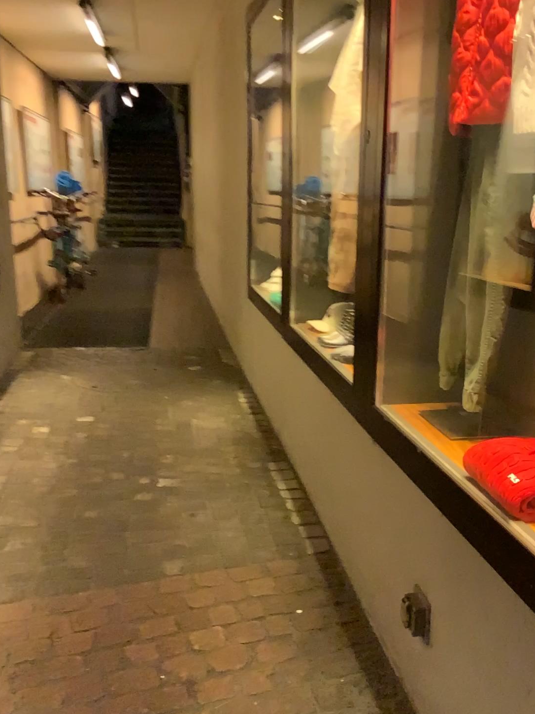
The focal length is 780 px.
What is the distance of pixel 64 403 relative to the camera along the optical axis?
442cm

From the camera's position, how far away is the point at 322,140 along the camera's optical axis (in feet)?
10.1

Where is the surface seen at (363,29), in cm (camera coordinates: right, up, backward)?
(25, 87, -209)

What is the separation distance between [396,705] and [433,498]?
603 millimetres

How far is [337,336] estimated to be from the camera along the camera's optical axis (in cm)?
249

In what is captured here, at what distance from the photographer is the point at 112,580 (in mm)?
2516

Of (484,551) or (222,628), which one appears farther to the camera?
(222,628)

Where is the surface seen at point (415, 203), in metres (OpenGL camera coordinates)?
(0.39, 0.41, -2.07)

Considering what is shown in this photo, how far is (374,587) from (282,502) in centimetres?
105

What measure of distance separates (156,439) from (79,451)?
14.9 inches

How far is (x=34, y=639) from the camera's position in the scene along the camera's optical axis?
2188 millimetres

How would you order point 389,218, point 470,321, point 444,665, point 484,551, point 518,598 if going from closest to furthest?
point 518,598 → point 484,551 → point 444,665 → point 470,321 → point 389,218

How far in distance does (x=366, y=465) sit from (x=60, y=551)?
118cm

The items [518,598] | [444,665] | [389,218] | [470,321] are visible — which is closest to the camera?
[518,598]

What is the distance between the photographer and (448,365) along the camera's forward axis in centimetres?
194

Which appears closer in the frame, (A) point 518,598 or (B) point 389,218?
(A) point 518,598

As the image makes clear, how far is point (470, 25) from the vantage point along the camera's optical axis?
1.69 meters

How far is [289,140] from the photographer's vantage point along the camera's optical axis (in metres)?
3.50

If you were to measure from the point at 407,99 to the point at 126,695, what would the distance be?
1.67 meters

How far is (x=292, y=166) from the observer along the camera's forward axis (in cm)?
346

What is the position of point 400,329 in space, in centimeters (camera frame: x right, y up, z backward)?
(37, 8, -215)

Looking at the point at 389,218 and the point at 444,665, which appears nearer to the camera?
the point at 444,665

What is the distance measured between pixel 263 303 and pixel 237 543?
59.7 inches
